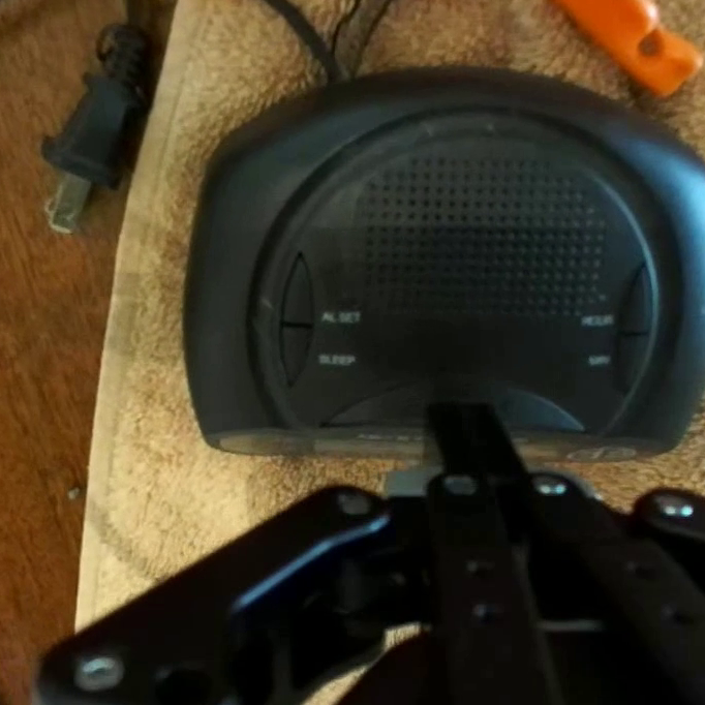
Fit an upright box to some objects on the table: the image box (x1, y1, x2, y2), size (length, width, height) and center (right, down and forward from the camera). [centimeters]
- black power plug: [42, 24, 150, 234]; [5.4, 1.9, 1.8]; [-6.6, -5.8, 19.8] cm

